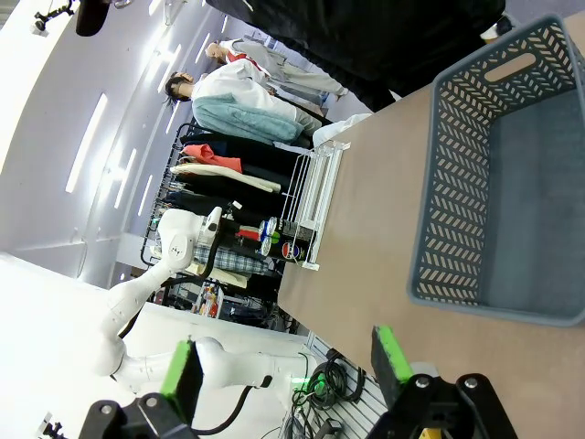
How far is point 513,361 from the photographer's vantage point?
0.994ft

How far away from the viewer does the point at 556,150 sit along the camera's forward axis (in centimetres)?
31.2

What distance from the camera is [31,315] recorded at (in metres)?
1.164

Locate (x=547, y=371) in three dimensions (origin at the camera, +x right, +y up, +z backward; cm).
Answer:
(27.4, -15.7, -25.4)

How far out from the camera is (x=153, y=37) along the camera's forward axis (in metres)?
3.431

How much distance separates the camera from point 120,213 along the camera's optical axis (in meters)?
4.160

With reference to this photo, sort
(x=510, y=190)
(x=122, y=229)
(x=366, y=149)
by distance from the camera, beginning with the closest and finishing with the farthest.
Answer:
(x=510, y=190) < (x=366, y=149) < (x=122, y=229)

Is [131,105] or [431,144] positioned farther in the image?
[131,105]

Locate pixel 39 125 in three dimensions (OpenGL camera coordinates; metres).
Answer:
(-2.117, 0.837, -2.097)

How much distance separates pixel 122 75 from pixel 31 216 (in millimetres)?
1852

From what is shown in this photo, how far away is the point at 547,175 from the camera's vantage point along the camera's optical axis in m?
0.322

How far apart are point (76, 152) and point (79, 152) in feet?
0.170

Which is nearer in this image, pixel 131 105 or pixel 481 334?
pixel 481 334

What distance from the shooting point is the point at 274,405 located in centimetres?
106.5

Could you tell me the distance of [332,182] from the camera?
3.082 feet

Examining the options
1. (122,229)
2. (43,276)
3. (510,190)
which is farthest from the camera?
(122,229)

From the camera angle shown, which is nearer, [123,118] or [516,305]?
[516,305]

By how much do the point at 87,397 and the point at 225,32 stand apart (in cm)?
568.5

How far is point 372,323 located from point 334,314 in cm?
16.0

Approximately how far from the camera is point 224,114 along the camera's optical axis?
1680mm

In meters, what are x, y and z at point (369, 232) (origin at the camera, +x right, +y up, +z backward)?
(0.165, -0.014, -0.699)

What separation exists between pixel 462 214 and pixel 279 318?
2584mm

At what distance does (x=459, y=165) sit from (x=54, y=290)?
5.952 feet
